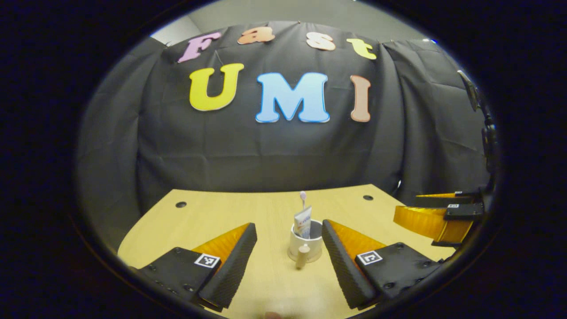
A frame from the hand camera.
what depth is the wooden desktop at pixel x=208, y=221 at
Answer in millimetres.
I'd say 385 millimetres.
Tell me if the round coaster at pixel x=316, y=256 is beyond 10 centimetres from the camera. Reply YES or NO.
YES
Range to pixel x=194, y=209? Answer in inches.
Roughly 17.3 inches from the viewpoint.
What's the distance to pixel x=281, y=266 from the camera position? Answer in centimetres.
Somewhere near 23.4 centimetres.
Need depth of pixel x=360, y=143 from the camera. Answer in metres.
The camera is 0.720 metres from pixel x=360, y=143.
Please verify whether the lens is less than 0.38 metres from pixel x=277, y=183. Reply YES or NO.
NO
